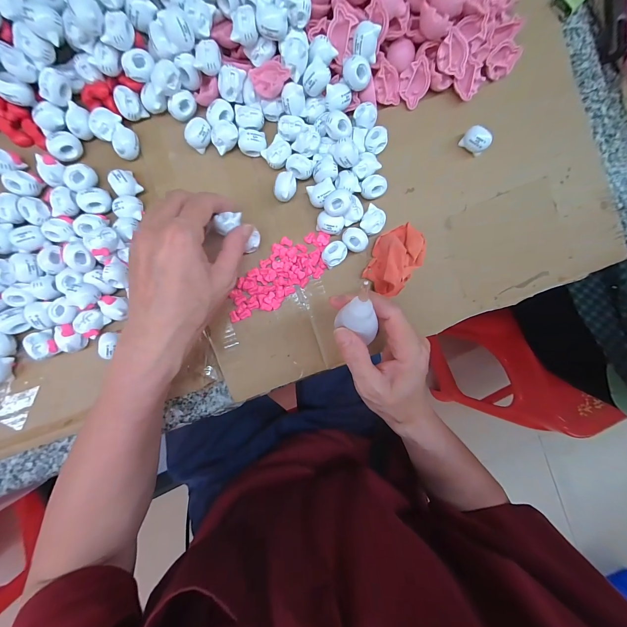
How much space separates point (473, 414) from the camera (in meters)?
1.239

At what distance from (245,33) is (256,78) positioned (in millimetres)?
28

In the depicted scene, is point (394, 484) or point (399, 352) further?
point (394, 484)

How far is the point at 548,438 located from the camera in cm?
101.7

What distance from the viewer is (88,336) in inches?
9.99

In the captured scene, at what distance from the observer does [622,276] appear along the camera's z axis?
0.409 metres

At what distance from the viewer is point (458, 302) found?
0.967 ft

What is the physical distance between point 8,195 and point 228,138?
0.197m

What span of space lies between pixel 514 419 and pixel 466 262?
1.956ft

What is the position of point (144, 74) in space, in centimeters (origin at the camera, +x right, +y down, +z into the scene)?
(-14.5, -20.6, 24.1)

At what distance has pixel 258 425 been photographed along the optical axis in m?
0.429

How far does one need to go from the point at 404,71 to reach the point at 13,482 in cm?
54.6

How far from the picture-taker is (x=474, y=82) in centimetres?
27.6

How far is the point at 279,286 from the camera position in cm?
27.2

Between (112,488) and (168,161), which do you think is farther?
(168,161)

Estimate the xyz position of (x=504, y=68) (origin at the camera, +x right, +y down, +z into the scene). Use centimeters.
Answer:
(19.2, -24.6, 28.0)

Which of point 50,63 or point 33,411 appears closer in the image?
point 50,63

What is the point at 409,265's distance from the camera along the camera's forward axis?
28.0 centimetres

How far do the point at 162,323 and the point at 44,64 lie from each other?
241mm

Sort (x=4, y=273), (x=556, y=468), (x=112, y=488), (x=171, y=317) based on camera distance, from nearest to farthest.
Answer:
(x=171, y=317) < (x=112, y=488) < (x=4, y=273) < (x=556, y=468)

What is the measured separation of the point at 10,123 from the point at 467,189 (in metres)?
0.430

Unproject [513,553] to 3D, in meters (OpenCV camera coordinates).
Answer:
(0.164, 0.197, 0.230)

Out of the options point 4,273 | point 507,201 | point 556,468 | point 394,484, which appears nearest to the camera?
point 4,273
